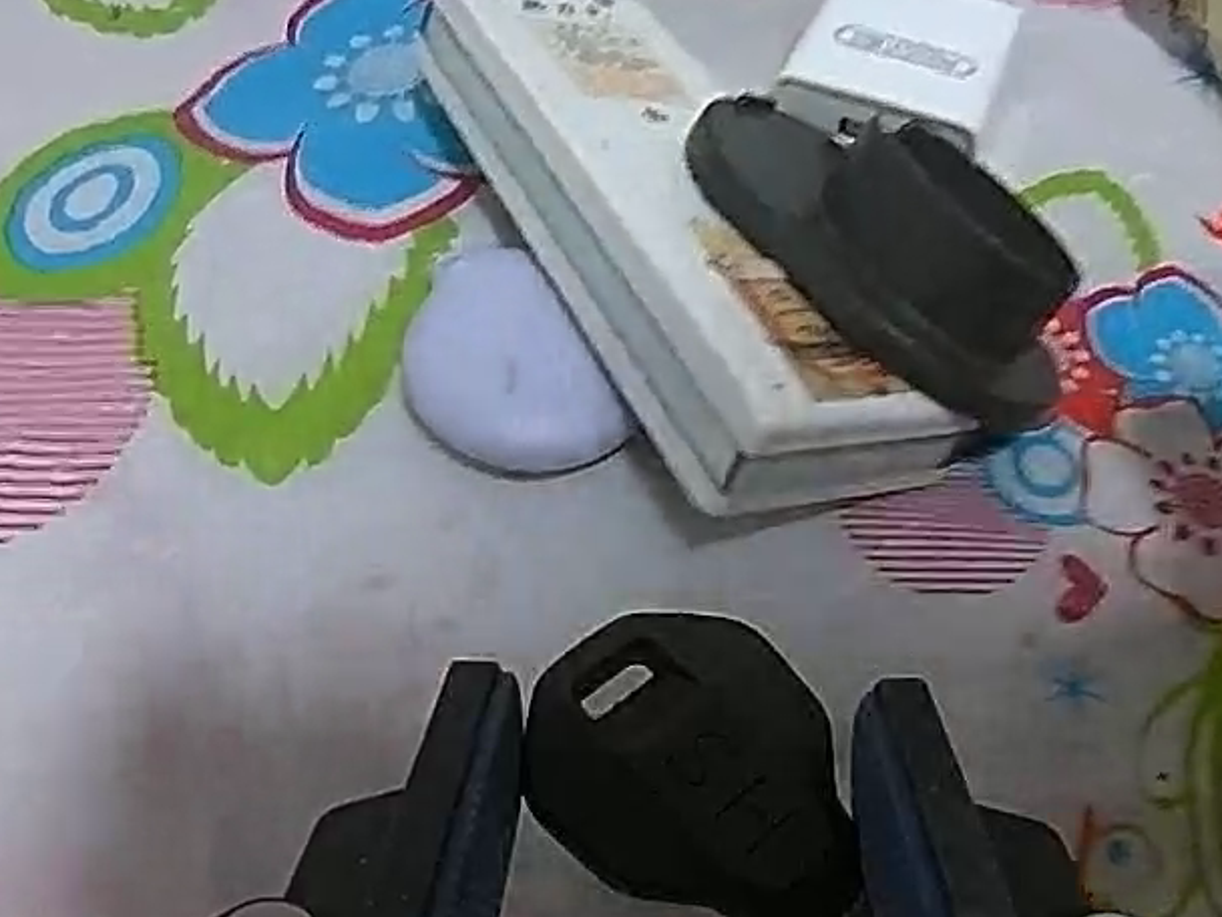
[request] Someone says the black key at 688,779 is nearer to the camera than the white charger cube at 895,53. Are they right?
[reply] yes
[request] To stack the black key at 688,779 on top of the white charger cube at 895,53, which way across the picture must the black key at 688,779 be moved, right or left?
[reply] right
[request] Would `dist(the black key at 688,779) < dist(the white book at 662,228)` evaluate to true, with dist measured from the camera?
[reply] yes
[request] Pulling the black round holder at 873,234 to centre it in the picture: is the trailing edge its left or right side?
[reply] right
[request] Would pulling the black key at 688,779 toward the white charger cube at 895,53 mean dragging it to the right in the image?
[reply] yes
